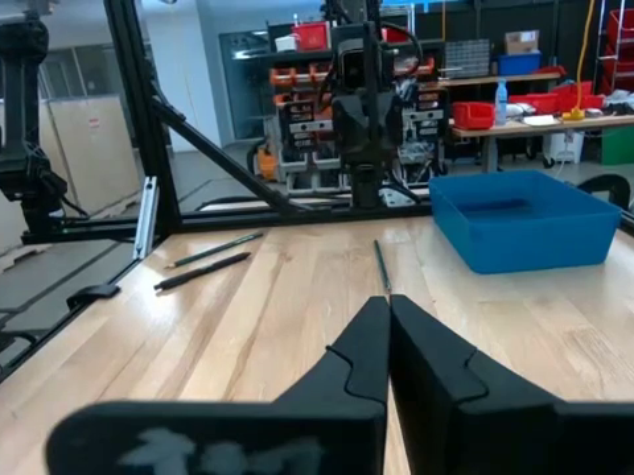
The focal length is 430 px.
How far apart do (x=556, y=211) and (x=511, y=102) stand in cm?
203.0

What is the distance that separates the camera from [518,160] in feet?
14.503

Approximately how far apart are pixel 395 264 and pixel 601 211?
0.270 metres

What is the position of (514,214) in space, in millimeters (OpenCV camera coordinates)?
(330, -39, 692)

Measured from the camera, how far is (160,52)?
5.087 meters

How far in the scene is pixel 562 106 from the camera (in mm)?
2308

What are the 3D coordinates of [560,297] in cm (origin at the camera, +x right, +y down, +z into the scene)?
(26.2, 6.5, 44.1)

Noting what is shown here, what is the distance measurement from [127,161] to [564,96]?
3.690m

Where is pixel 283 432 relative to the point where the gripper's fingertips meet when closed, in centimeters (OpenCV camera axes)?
(-2.0, -0.3, -7.3)

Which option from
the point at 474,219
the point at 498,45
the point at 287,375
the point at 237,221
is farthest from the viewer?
the point at 498,45

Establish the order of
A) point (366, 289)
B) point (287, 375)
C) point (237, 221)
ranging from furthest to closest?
point (237, 221), point (366, 289), point (287, 375)

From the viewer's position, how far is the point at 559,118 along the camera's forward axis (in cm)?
220.2

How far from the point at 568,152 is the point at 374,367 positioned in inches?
183.38

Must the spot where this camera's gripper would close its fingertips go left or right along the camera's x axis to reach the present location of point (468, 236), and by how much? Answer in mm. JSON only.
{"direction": "right", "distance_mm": 163}

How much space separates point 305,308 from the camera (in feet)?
1.574

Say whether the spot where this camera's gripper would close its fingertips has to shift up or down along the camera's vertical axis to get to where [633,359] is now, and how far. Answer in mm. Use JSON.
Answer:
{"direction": "down", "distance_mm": 84}

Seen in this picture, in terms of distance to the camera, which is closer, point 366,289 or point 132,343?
point 132,343

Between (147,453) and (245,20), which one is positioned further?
(245,20)

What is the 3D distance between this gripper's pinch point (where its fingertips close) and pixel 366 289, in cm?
40.4

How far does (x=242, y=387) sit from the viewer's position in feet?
1.203

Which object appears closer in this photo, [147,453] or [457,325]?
[147,453]

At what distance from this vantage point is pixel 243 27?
4.976m

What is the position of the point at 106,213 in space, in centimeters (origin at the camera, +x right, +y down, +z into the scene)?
(-189.1, -22.0, 396.6)

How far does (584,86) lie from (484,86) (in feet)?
4.327

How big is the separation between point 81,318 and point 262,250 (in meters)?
0.255

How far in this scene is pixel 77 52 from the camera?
4.252m

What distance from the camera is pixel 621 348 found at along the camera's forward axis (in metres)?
0.353
